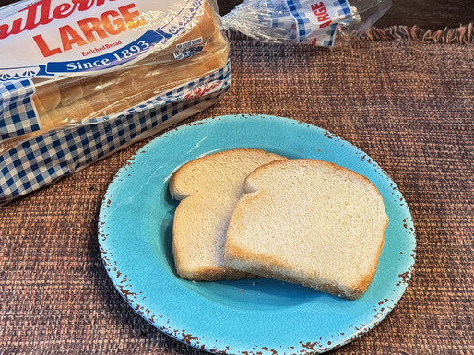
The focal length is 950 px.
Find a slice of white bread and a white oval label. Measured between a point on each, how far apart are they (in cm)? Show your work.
Slice of white bread: pixel (309, 227), depth ≈ 67.0 cm
White oval label: pixel (76, 25), depth ≈ 72.8 cm
Offset across the image ≈ 23.0 cm
Depth offset = 72.8 - 67.0 = 5.8 cm
Distance = √(offset across the image² + depth offset²) = √(23.0² + 5.8²) = 23.7 cm
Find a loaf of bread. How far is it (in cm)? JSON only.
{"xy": [50, 86], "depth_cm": 70.0}
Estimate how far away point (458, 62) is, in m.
0.876
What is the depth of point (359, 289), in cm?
64.6
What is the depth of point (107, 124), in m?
0.741
